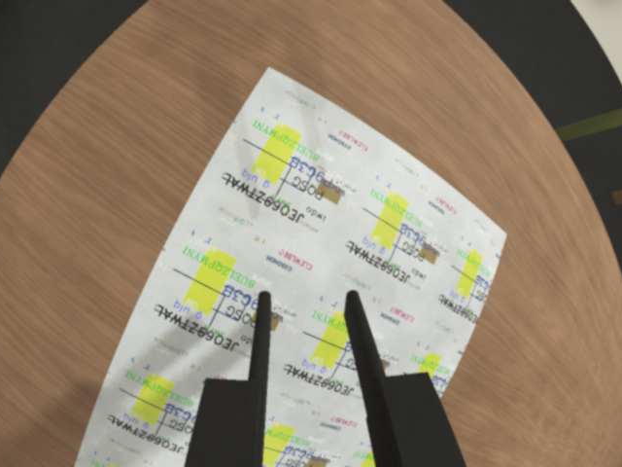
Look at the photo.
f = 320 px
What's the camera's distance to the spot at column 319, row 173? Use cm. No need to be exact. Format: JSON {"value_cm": 17}
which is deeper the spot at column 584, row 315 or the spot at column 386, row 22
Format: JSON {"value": "spot at column 584, row 315"}
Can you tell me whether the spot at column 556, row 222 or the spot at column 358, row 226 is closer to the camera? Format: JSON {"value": "spot at column 358, row 226"}
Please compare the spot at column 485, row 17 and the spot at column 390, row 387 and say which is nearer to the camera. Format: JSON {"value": "spot at column 390, row 387"}
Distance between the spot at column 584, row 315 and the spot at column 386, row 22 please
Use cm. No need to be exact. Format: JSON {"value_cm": 37}
